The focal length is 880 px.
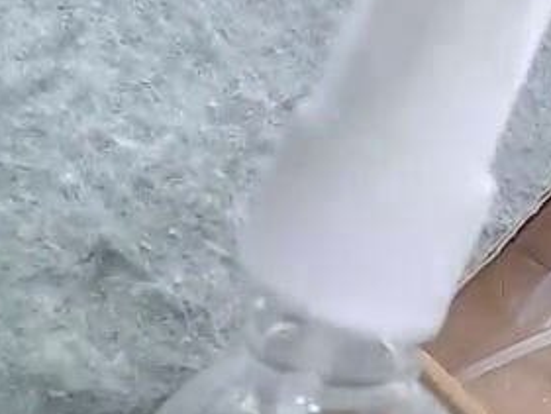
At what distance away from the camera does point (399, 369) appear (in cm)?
10.1

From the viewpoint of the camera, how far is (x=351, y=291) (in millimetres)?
92

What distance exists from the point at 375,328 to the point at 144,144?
0.177 m

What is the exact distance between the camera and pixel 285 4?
338 millimetres

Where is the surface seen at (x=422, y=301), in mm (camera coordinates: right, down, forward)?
(16, 10, 95)

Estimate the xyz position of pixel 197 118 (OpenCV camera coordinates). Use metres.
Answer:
(-0.024, -0.027, 0.279)

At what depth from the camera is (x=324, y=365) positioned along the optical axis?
98 millimetres

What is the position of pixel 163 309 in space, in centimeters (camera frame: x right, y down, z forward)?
(-2.9, 2.6, 23.0)

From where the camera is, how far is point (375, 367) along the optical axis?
3.88 inches

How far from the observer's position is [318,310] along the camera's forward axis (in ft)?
0.308

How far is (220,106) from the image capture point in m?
0.287

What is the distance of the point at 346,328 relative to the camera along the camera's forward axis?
0.311ft

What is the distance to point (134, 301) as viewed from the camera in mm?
227

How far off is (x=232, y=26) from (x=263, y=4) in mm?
22
